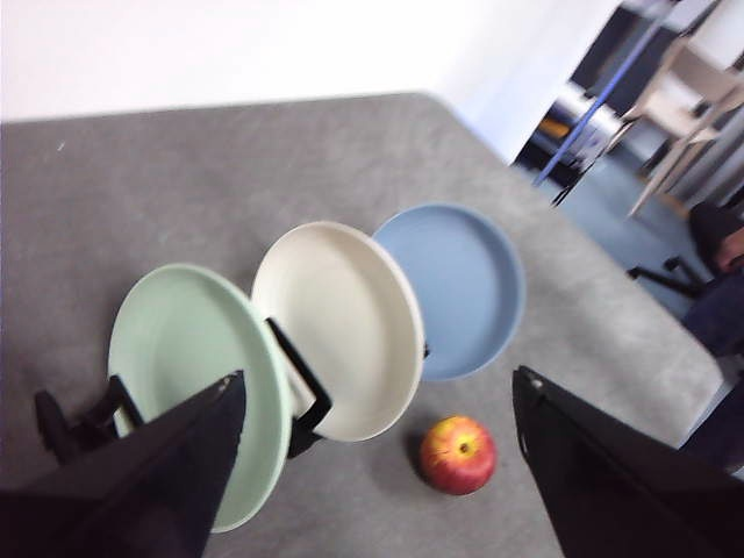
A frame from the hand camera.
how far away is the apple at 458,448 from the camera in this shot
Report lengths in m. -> It's 0.513 metres away.
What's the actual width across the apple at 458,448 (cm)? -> Looks like 7.5 centimetres.
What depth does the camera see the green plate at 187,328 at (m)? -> Estimated at 0.428 metres.
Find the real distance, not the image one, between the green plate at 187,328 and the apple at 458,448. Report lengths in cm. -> Around 27.6 centimetres, point to point.
